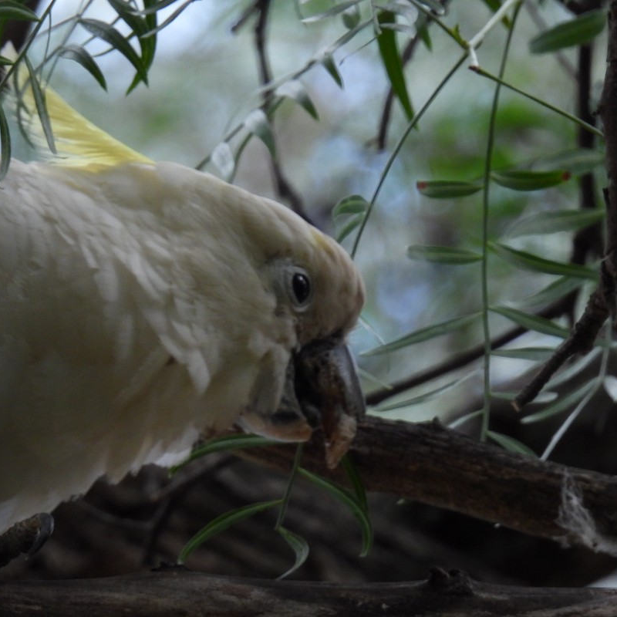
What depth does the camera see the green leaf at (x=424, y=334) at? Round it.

56cm.

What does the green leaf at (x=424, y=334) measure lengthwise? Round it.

5cm.

